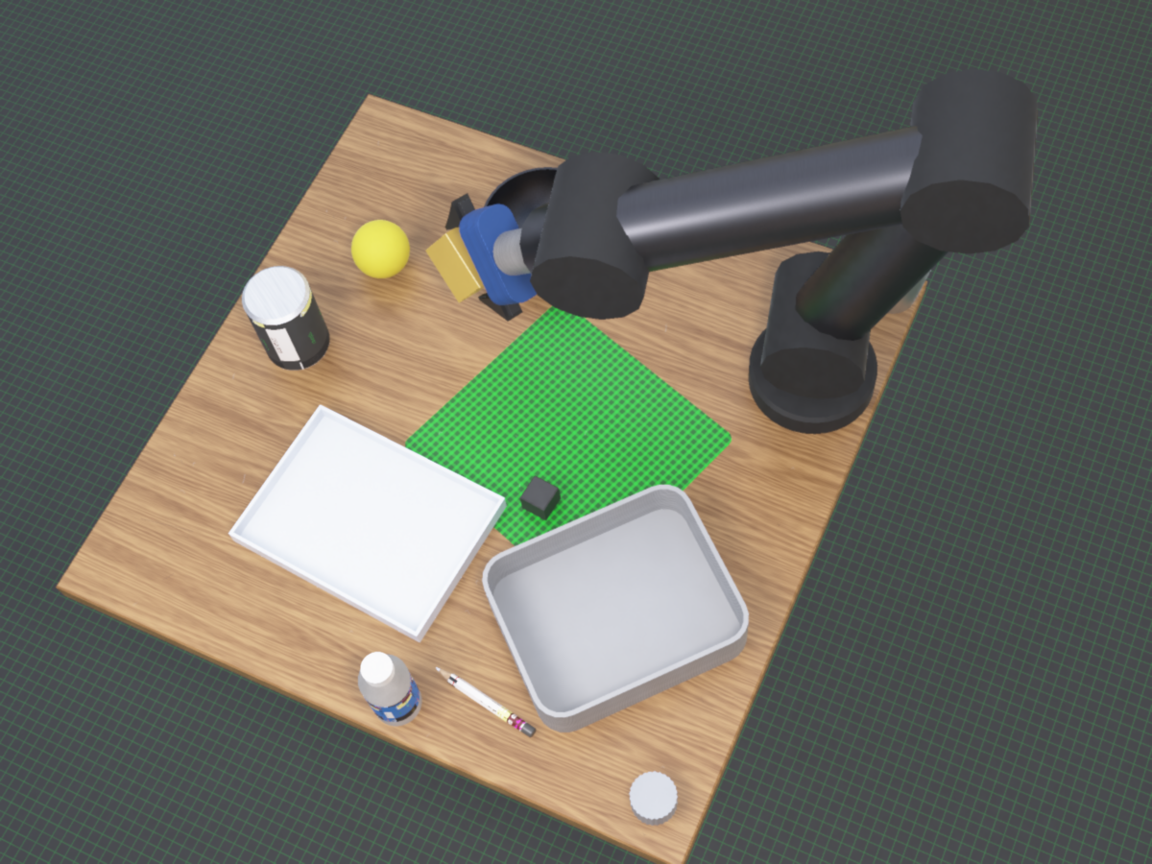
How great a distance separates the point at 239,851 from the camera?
94.39 inches

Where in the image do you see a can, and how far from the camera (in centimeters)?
[286,318], 161.8 centimeters

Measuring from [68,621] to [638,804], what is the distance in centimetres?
147.9

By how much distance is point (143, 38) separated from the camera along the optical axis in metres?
3.168

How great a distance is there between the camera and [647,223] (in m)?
1.335

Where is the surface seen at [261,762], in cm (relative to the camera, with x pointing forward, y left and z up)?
(245.9, 51.0, -53.7)

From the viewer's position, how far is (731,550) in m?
1.580

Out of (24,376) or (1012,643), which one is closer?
(1012,643)

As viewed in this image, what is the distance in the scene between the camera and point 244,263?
2897mm

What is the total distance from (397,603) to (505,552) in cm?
13.2

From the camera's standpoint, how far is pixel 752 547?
1.580 m

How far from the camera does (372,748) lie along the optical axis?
8.060ft

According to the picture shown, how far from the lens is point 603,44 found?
3.075 m

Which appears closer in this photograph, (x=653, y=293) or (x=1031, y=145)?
(x=1031, y=145)

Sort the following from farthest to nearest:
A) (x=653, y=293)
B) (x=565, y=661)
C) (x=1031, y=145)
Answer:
(x=653, y=293) → (x=565, y=661) → (x=1031, y=145)

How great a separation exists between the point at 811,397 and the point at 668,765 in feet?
1.331

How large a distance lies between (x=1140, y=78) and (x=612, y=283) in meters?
1.994

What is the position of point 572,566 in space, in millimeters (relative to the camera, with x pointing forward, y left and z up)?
(1581, 4, -141)
